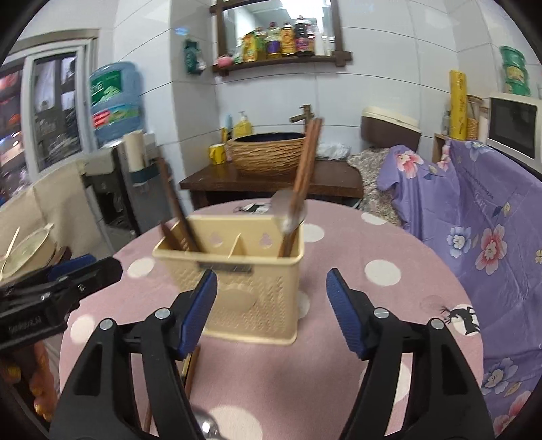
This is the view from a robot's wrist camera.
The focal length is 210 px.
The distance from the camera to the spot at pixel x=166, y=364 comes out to 5cm.
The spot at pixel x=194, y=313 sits 8cm from the camera.
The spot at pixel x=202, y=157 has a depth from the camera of 106cm.
